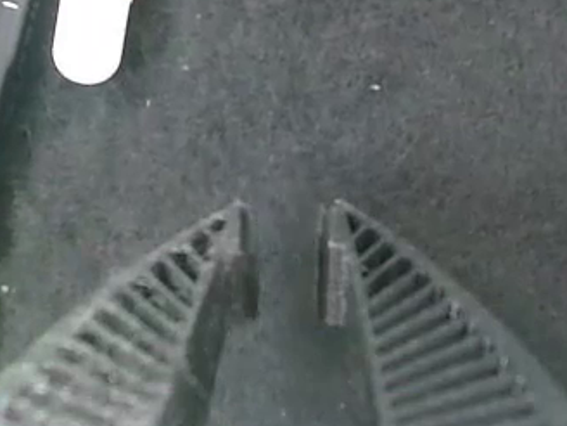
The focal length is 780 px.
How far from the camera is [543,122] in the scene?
0.144m

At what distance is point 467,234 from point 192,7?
68 mm

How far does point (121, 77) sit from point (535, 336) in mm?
92

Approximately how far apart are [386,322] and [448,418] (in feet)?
0.060

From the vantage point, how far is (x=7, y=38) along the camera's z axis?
0.144 meters

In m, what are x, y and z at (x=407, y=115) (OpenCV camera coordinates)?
(0.023, -0.018, 0.146)

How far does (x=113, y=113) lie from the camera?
152 mm

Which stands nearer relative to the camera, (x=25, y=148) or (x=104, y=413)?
(x=104, y=413)

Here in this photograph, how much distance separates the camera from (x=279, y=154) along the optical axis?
0.490 feet

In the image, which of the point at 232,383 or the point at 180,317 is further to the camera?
the point at 232,383

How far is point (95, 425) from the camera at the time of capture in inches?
3.57

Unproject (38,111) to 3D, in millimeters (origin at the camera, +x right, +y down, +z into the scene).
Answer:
(-48, -20, 154)

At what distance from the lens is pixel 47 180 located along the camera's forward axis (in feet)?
0.506

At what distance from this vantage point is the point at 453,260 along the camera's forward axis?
0.147 m

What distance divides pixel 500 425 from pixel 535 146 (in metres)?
0.069

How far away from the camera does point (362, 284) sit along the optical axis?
11.3 cm

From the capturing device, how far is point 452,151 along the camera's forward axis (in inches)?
5.75

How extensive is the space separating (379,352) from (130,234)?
6.8cm

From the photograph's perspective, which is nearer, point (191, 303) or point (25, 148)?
point (191, 303)

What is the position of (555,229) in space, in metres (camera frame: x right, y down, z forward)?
(0.050, 0.003, 0.145)

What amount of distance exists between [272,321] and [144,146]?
0.041 meters
